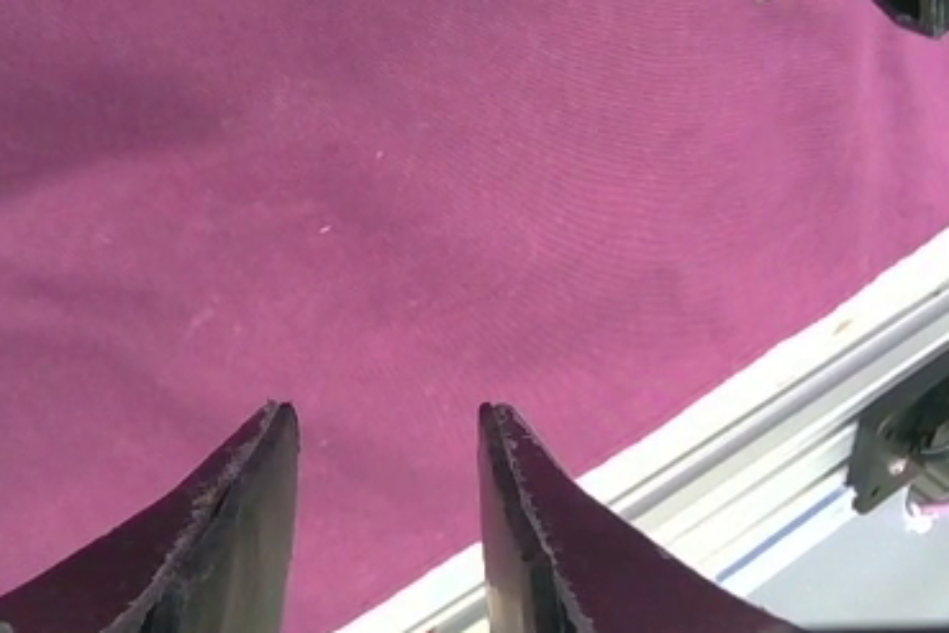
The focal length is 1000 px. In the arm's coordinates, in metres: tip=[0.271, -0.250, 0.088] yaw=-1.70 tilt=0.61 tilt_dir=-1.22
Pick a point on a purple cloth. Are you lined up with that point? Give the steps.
Purple cloth: pixel (116, 60)
Going straight down, the gripper lands at: (209, 204)
Offset right in the image ≈ -0.013 m
Offset up in the image ≈ 0.034 m
Image right, in the arm's axes = (cos(yaw), sin(yaw)) = (cos(-1.70), sin(-1.70)) = (-0.129, -0.992)
Image up, in the arm's axes = (-sin(yaw), cos(yaw)) = (0.992, -0.129)
Move = offset right × image right + offset up × image up = -0.013 × (-0.129, -0.992) + 0.034 × (0.992, -0.129) = (0.035, 0.009) m
New position = tip + move = (0.271, -0.250) + (0.035, 0.009) = (0.306, -0.241) m
Length of the move = √(0.035² + 0.009²) = 0.036 m
Lined up (within 0.02 m)? 0.036 ≥ 0.02, so no
